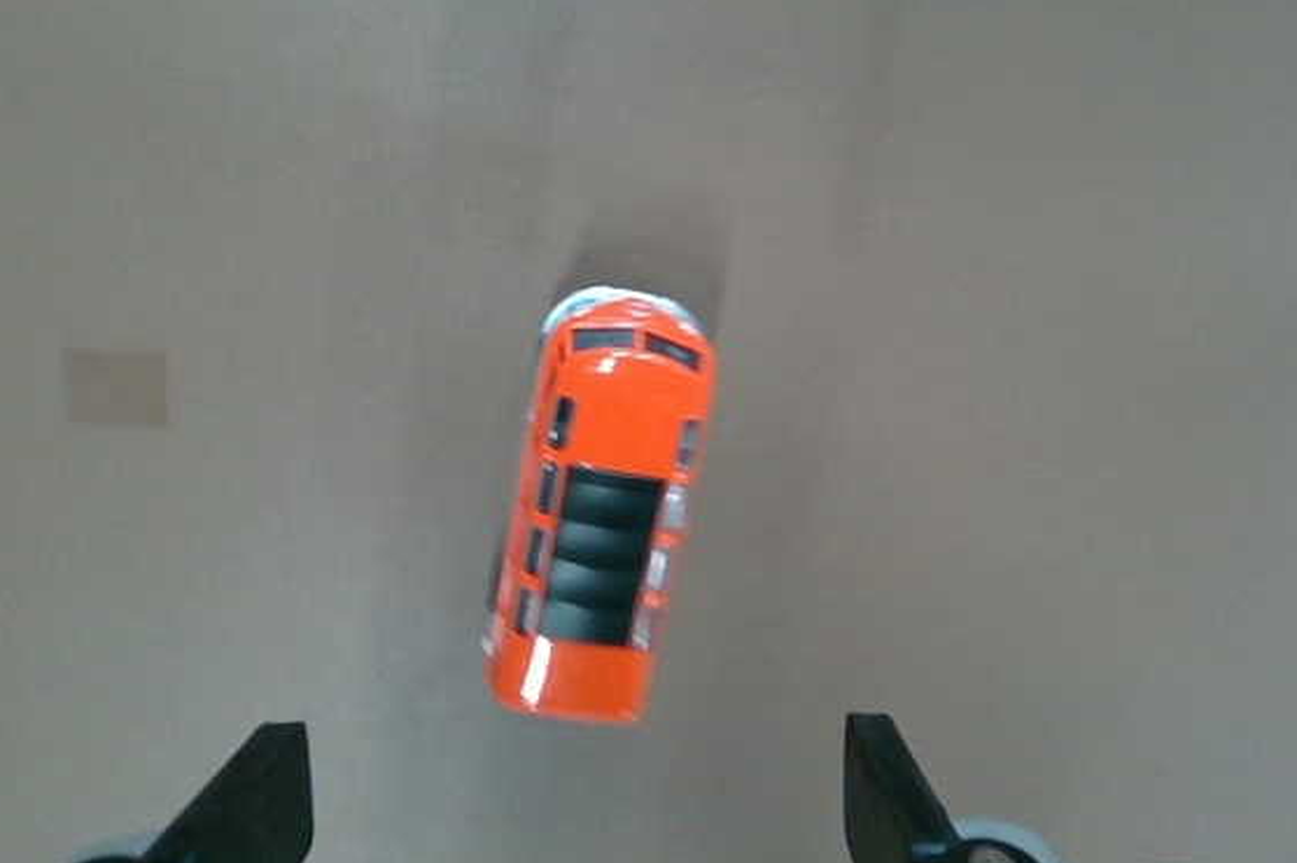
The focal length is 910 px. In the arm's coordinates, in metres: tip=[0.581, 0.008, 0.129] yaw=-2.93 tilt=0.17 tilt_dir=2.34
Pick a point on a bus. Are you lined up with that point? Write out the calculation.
Bus: at (603, 546)
Spot straight below the gripper: (572, 548)
Error right in the picture ≈ 0.009 m
Error up in the picture ≈ -0.001 m
Picture right, in the arm's axes = (cos(yaw), sin(yaw)) = (cos(-2.93), sin(-2.93)) = (-0.978, -0.210)
Picture up, in the arm's axes = (-sin(yaw), cos(yaw)) = (0.210, -0.978)
Move = error right × picture right + error up × picture up = 0.009 × (-0.978, -0.210) + (-0.001) × (0.210, -0.978) = (-0.009, -0.001) m
Target = tip + move = (0.581, 0.008) + (-0.009, -0.001) = (0.572, 0.007) m
Distance to move = √((-0.009)² + (-0.001)²) = 0.009 m
Lined up (within 0.02 m)? 0.009 < 0.02, so yes
